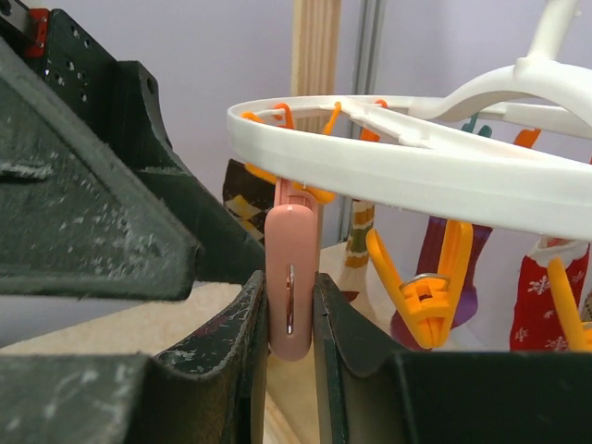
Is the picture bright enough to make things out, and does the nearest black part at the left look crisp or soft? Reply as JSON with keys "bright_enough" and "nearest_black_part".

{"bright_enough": true, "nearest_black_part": "soft"}

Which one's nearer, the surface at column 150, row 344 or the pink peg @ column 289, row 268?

The pink peg @ column 289, row 268

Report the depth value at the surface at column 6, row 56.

8.0 cm

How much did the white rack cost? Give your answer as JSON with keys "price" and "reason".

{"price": null, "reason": "I can't tell what the rack cost from a photo."}

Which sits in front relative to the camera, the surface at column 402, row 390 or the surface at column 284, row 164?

The surface at column 402, row 390

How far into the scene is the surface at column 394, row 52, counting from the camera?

67.3 cm

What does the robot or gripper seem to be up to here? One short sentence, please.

It seems to be clipping a peg onto a white hanging rack or taking one off it.

